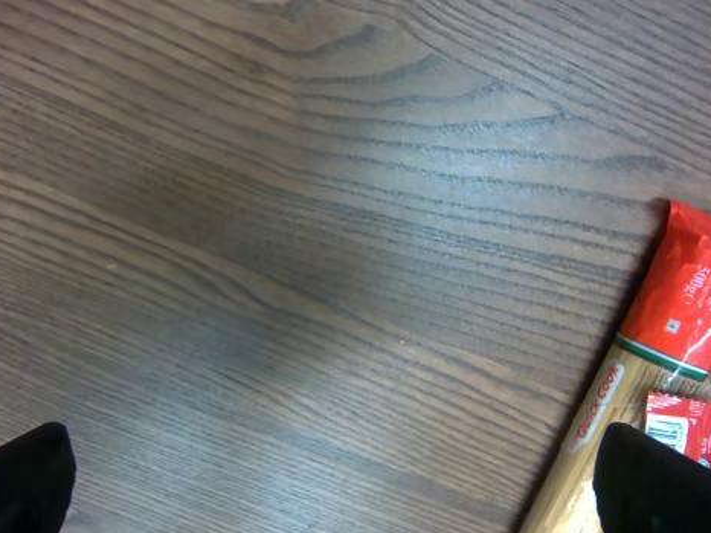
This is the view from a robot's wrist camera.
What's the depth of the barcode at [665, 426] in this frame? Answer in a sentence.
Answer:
In camera coordinates, the barcode at [665, 426] has a depth of 21.4cm.
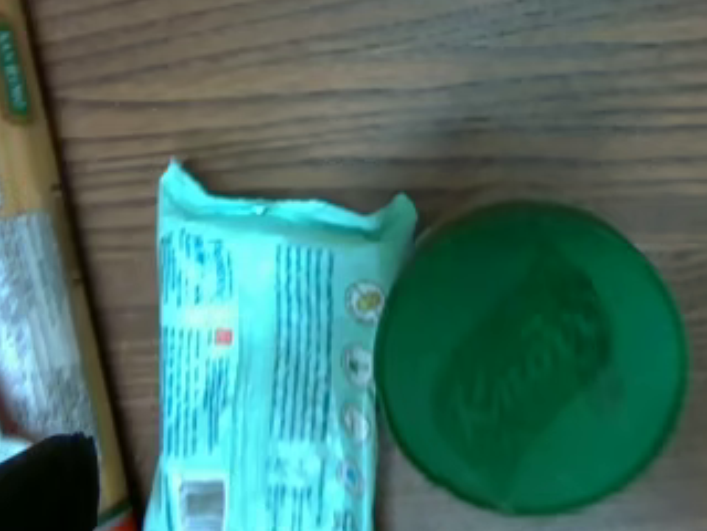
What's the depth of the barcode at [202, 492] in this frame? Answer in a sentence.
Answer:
In camera coordinates, the barcode at [202, 492] has a depth of 21.7cm.
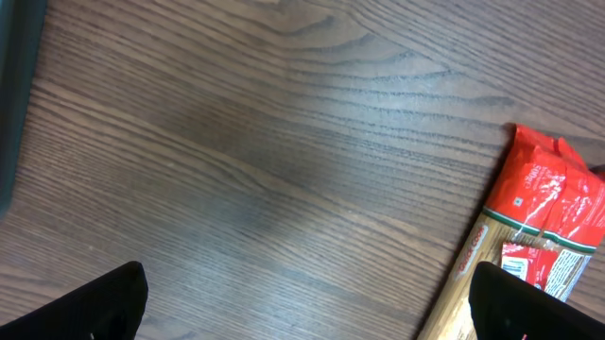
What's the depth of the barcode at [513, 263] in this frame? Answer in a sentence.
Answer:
In camera coordinates, the barcode at [513, 263] has a depth of 21.3cm.
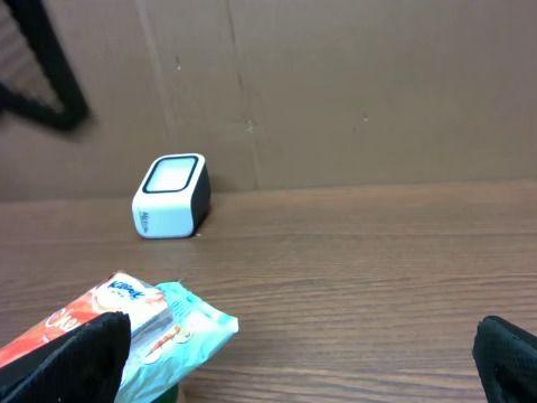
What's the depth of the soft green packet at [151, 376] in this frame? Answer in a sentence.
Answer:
In camera coordinates, the soft green packet at [151, 376] has a depth of 18.6cm.
